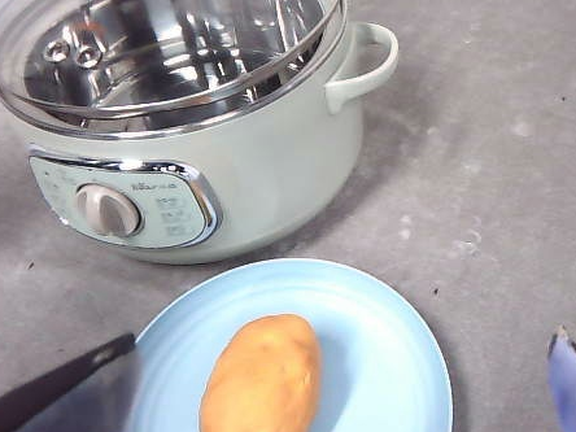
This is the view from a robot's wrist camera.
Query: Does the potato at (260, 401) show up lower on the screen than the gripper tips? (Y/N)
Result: Y.
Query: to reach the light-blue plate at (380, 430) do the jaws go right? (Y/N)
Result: Y.
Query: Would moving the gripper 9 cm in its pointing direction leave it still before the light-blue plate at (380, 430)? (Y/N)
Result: Y.
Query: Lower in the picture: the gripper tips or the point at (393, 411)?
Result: The point at (393, 411).
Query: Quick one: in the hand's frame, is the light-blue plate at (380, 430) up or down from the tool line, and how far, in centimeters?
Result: 15.6 down
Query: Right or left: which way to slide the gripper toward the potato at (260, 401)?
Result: left
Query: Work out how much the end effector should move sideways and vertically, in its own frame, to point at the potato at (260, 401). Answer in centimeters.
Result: 4.4 left / 11.5 down
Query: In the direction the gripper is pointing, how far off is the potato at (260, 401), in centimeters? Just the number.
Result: 13.4
